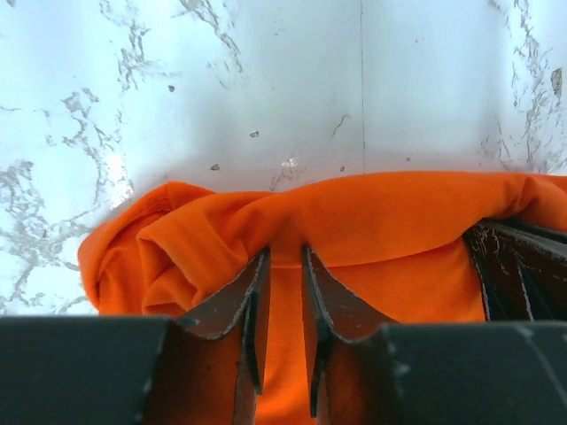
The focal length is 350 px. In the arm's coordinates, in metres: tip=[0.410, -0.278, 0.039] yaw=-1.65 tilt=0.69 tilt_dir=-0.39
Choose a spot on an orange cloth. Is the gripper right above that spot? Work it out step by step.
Orange cloth: pixel (386, 230)
Going straight down, the gripper lands at: (284, 257)
Gap right in the picture ≈ 0.043 m
Gap up in the picture ≈ 0.010 m
Picture right, in the arm's axes = (cos(yaw), sin(yaw)) = (cos(-1.65), sin(-1.65)) = (-0.079, -0.997)
Picture up, in the arm's axes = (-sin(yaw), cos(yaw)) = (0.997, -0.079)
Move = gap right * picture right + gap up * picture up = 0.043 * (-0.079, -0.997) + 0.010 * (0.997, -0.079) = (0.007, -0.044) m
New position = tip + move = (0.410, -0.278) + (0.007, -0.044) = (0.417, -0.322) m
Length of the move = sqrt(0.007^2 + (-0.044)^2) = 0.045 m
Lined up (within 0.02 m)? 0.045 >= 0.02, so no
